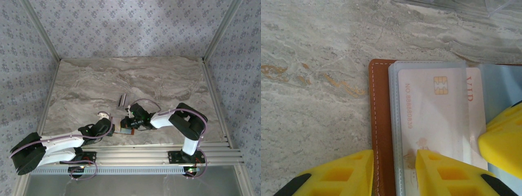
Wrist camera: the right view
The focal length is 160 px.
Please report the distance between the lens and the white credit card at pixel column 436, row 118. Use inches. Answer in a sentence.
The white credit card at pixel column 436, row 118 appears at a camera distance of 4.0 inches.

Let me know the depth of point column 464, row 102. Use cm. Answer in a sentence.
The estimated depth of point column 464, row 102 from the camera is 10.5 centimeters.

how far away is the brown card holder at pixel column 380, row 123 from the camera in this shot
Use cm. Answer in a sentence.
From the viewpoint of this photo, the brown card holder at pixel column 380, row 123 is 10.2 centimeters away.

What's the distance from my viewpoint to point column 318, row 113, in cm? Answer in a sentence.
In camera coordinates, point column 318, row 113 has a depth of 9.8 centimeters.

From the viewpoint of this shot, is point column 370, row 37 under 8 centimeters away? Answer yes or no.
No.

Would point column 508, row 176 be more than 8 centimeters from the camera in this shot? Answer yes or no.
Yes.

